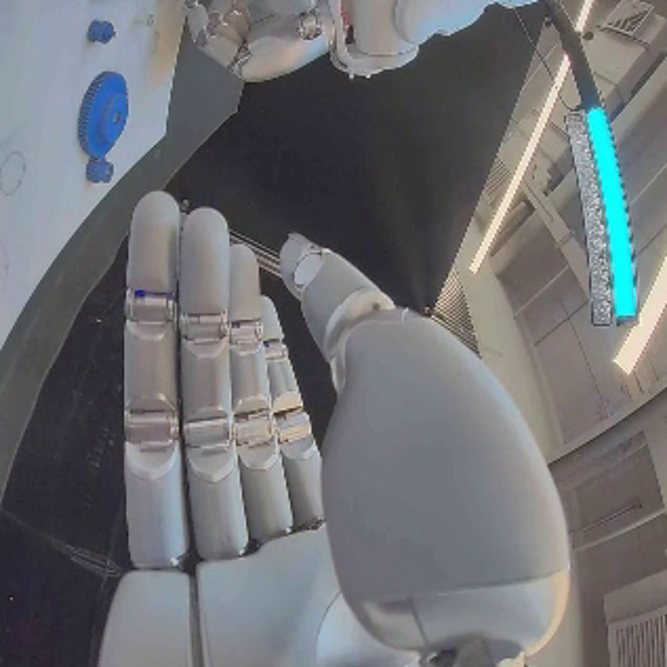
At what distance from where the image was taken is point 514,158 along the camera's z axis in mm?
2720

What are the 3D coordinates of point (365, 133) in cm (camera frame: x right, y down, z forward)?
(12.0, -64.0, 103.0)

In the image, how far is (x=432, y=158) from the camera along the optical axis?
1.128m

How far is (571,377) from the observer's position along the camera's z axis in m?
2.049

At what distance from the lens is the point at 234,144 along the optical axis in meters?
0.937

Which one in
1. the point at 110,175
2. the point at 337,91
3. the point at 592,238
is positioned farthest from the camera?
the point at 337,91

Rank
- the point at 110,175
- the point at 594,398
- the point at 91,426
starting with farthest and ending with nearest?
the point at 594,398 > the point at 91,426 > the point at 110,175

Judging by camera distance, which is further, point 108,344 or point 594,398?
point 594,398

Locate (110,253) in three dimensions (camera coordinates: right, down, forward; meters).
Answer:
(-0.291, -0.088, 0.301)

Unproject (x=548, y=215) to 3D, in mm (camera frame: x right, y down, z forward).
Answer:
(1949, -904, 2083)

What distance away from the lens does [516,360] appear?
216.8 cm

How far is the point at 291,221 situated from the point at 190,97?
0.761 m

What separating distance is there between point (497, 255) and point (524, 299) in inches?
23.16

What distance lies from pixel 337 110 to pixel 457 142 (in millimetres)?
559

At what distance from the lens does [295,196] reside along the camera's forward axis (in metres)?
1.086

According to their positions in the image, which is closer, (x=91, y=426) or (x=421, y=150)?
(x=91, y=426)

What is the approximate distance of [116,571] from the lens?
47.2 centimetres

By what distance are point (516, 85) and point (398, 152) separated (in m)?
0.737

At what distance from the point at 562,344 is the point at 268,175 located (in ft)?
9.125

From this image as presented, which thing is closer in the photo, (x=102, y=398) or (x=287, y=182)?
(x=102, y=398)

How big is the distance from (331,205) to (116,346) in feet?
2.887

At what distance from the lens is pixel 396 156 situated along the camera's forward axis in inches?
43.09

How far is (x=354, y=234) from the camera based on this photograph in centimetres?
120.5
